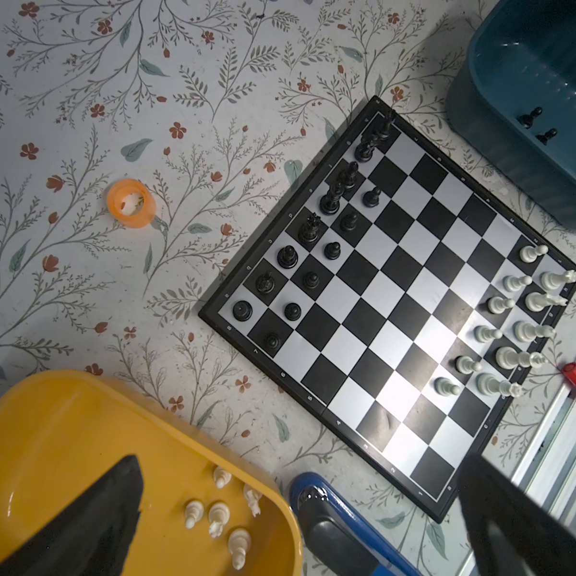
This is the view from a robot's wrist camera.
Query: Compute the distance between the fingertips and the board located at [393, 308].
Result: 0.240 meters away.
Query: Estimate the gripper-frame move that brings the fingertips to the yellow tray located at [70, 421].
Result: Using the gripper's own axes, the move from the fingertips to the yellow tray located at [70, 421] is 0.199 meters to the left, 0.138 meters down and 0.146 meters forward.
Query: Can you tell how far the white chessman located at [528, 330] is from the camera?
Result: About 0.314 meters from the camera.
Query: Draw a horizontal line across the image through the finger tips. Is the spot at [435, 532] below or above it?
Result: The spot at [435, 532] appears below the finger tips in the image.
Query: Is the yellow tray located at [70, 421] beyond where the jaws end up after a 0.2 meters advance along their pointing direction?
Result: no
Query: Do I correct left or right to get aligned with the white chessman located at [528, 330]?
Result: I'm going with right.
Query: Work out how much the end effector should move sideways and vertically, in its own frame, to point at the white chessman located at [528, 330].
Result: Move 0.225 meters to the right and 0.088 meters down.
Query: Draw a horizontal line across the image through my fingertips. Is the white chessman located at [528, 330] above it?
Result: Yes.
